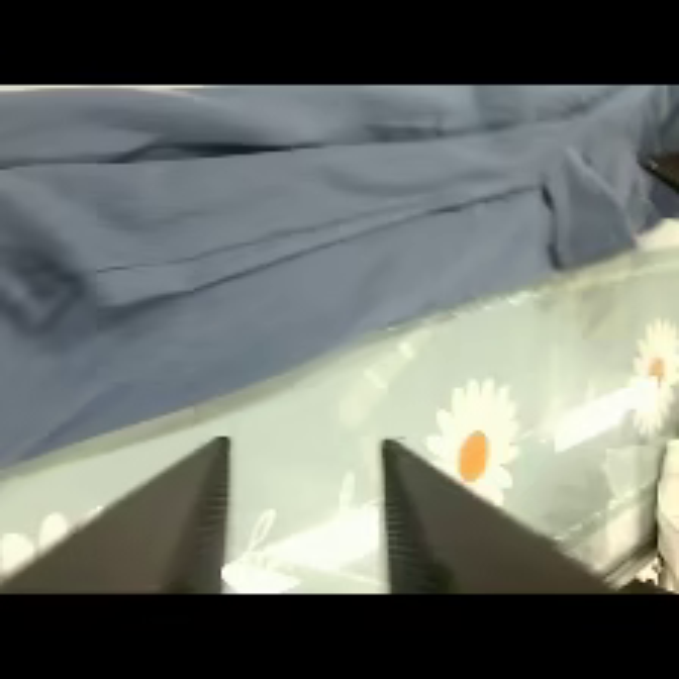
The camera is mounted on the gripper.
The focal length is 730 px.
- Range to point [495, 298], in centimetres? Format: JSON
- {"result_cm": 52.6}
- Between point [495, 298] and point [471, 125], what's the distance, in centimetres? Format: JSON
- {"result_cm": 12.4}
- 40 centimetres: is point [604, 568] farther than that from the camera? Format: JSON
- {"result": true}
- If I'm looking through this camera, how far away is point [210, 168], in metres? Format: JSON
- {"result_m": 0.347}
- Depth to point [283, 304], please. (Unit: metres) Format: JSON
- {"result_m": 0.390}
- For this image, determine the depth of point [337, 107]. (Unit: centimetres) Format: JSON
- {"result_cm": 39.5}
